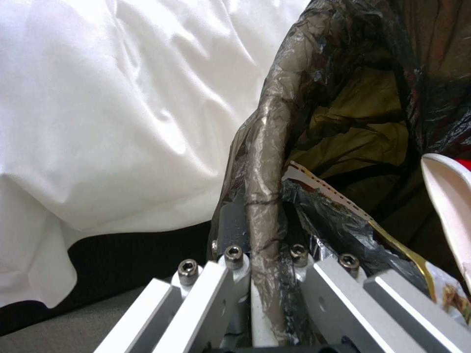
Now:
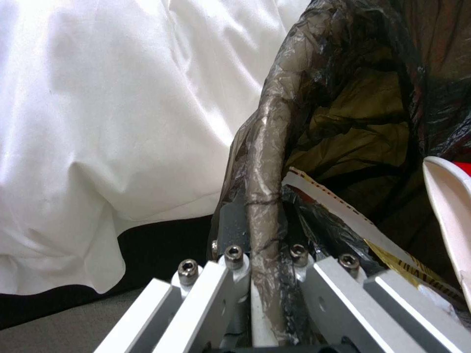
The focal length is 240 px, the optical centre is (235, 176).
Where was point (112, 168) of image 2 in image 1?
[50, 179]
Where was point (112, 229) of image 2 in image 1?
[59, 241]
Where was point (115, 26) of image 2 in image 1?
[50, 33]
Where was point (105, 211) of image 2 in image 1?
[49, 223]
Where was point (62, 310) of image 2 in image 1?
[23, 327]
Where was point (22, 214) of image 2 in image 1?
out of view
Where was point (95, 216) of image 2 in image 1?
[37, 229]
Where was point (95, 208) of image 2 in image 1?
[35, 221]
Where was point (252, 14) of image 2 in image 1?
[203, 22]
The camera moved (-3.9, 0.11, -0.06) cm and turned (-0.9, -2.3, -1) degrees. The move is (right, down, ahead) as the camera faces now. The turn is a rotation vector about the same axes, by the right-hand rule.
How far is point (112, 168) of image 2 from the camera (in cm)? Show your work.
Match in image 1: (50, 179)
Lens distortion: small
Without the rotation = (50, 179) rotated by (0.9, 2.3, 1) degrees = (65, 172)
Disparity in x = 65 - 112 = -47 px
Pixels from centre = 65 - 235 = -170 px
Depth = (focal length * move right - pixels from centre * move ahead) / disparity = (240 * (-3.9) - (-170) * (-0.06)) / (-47) = (-936 - 10.2) / (-47) = -946.2 / (-47) = 20.1 cm
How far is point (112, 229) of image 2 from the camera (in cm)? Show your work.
Match in image 1: (59, 241)
Lens distortion: small, but non-square pixels can throw off triangulation
Depth by eye ≈ 23.2 cm
